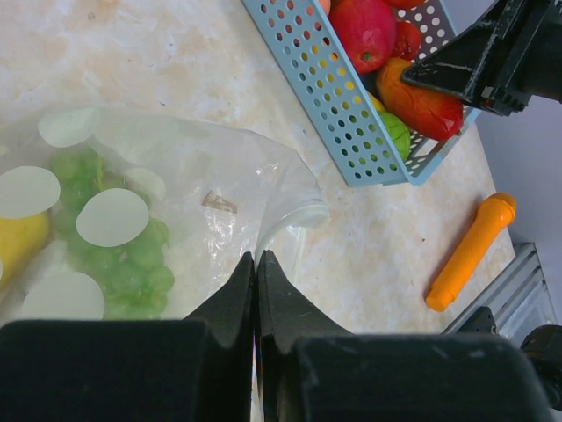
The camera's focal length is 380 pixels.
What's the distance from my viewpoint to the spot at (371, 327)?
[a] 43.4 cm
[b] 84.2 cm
[a]
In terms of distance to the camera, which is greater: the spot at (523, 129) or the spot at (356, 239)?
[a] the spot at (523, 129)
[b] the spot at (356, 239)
[a]
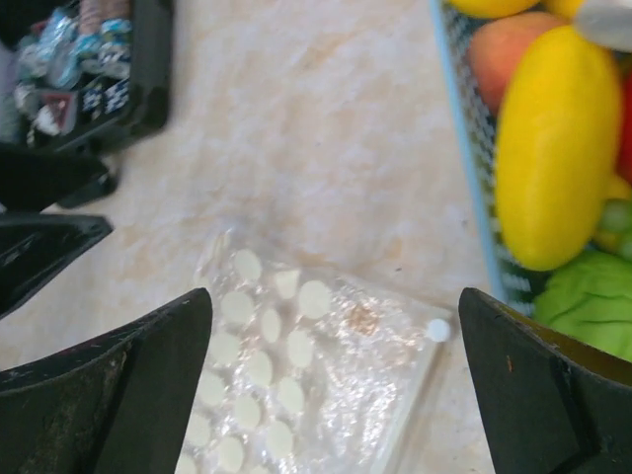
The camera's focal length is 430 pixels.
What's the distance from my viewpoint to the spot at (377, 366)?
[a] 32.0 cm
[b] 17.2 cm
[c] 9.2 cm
[a]
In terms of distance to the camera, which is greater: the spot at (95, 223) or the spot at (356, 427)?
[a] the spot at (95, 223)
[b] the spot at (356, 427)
[b]
